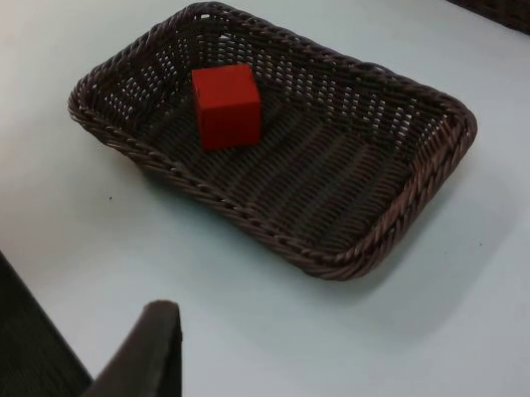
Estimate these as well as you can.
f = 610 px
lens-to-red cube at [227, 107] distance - 48.9 cm.
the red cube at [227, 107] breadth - 5.2 cm.
